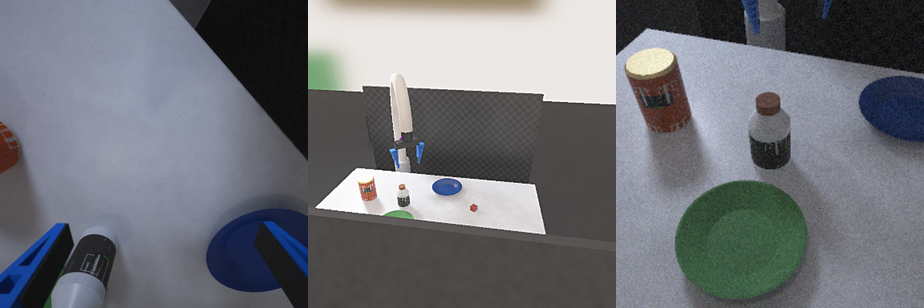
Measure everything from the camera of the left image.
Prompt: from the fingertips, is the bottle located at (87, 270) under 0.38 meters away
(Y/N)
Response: Y

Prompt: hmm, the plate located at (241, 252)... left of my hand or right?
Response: right

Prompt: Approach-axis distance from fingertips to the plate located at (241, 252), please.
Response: 10.9 centimeters

